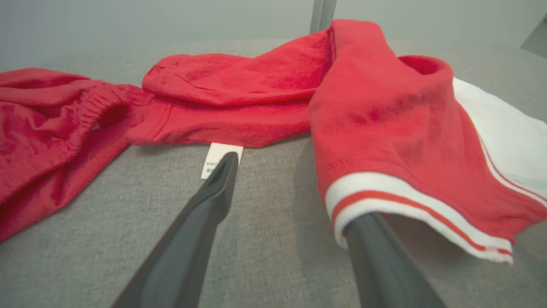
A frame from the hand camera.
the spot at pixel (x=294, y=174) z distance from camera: 15.9 cm
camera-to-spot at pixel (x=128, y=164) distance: 15.7 cm
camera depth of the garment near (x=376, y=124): 10.0 cm
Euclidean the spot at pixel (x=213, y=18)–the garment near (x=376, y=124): 63.8 cm
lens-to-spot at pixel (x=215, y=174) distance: 8.8 cm
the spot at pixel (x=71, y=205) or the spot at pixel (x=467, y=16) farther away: the spot at pixel (x=467, y=16)
